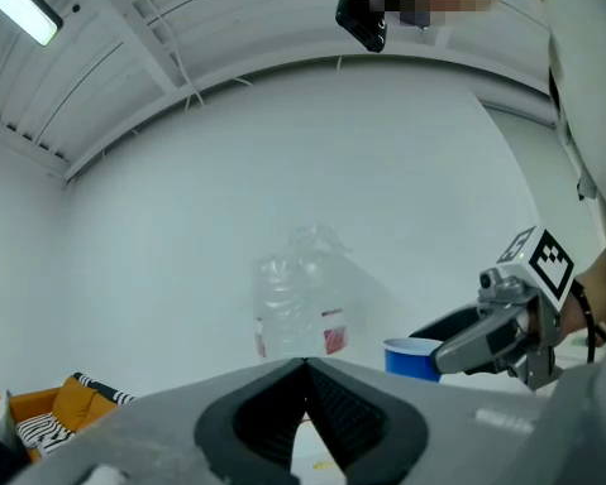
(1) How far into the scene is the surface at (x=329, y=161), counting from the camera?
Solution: 0.871 m
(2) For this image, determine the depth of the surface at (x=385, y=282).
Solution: 0.699 m
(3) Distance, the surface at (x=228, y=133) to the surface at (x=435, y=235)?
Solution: 1.218 m
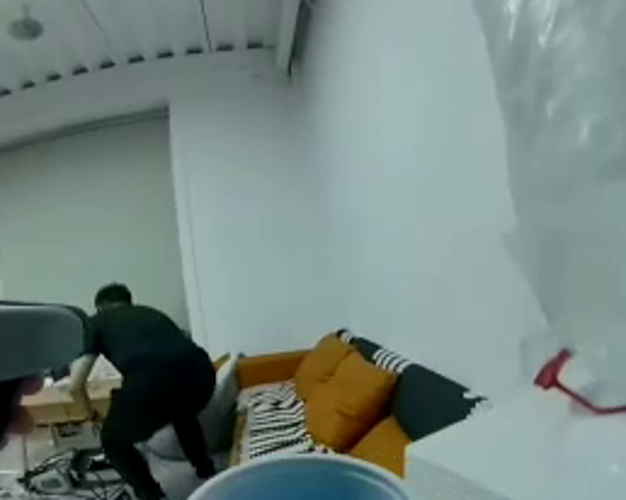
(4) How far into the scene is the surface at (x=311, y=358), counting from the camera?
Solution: 1.851 m
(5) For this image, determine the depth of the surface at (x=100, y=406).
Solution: 1.707 m
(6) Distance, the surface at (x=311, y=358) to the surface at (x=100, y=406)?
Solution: 1.209 m
